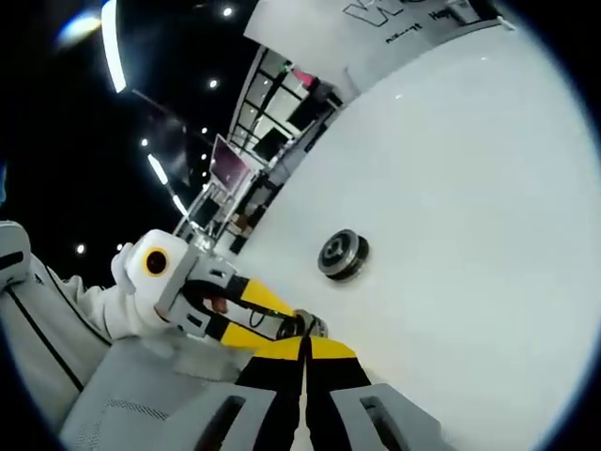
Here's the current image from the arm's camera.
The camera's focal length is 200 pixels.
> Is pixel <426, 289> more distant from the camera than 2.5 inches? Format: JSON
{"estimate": true}
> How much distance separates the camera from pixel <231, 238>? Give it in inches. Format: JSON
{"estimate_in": 152.4}
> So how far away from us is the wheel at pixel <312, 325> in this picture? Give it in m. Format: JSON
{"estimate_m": 0.128}
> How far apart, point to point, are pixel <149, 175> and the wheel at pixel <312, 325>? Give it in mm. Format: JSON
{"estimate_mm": 4053}
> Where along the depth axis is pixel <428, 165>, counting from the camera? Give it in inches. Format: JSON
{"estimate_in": 5.6}
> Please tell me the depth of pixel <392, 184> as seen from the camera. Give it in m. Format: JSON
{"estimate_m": 0.177}
